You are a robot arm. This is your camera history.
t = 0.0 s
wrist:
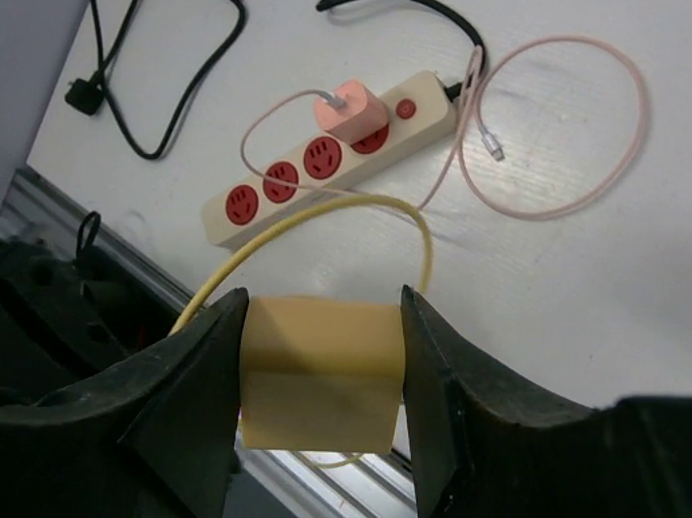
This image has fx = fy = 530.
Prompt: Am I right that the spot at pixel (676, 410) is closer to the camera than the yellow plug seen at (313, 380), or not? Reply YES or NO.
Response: YES

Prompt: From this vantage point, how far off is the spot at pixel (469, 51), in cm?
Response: About 41.5 cm

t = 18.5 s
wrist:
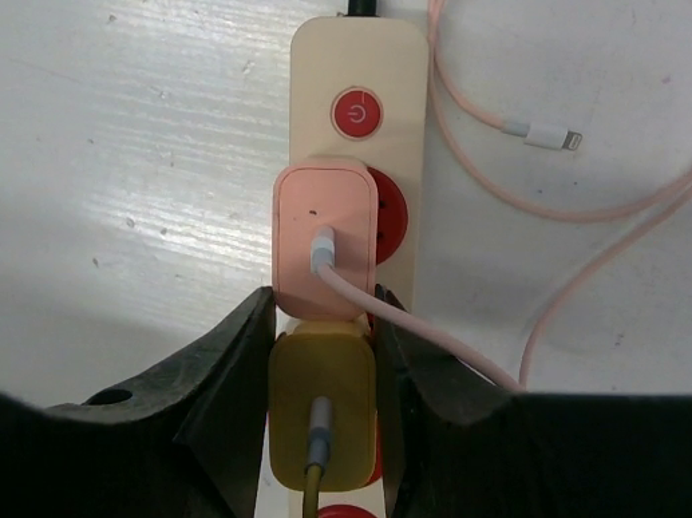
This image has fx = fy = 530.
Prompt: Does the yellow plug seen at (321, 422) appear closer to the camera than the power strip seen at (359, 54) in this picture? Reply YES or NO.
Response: YES

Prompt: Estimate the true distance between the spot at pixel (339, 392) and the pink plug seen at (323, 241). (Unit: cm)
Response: About 5.9 cm

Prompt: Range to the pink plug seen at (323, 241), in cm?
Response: About 13.3 cm

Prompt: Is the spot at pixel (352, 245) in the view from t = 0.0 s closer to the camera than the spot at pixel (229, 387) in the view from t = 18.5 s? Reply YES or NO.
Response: NO

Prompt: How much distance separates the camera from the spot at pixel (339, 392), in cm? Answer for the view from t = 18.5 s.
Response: About 7.9 cm

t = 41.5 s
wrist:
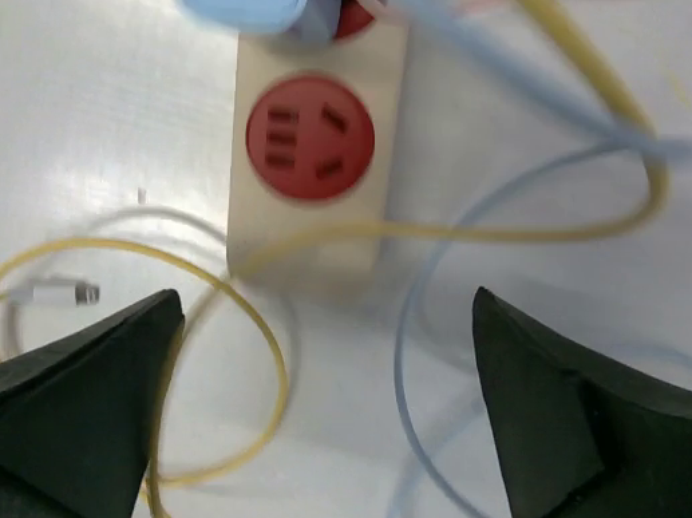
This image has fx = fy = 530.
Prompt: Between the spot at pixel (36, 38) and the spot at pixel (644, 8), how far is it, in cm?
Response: About 19.4 cm

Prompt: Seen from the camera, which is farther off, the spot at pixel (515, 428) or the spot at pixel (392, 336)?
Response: The spot at pixel (392, 336)

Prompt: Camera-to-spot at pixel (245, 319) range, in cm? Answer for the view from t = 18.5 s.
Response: About 11.8 cm

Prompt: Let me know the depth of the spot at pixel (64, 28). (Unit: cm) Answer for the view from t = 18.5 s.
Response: About 19.8 cm

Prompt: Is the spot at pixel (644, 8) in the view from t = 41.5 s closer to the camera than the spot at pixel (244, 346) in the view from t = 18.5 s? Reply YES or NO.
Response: NO

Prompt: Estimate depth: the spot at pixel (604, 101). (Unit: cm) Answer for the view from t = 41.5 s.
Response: About 16.6 cm

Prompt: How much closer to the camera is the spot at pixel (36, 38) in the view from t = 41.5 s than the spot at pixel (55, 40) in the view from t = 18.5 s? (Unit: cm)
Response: 3.0 cm

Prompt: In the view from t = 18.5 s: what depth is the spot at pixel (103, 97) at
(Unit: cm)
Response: About 20.4 cm

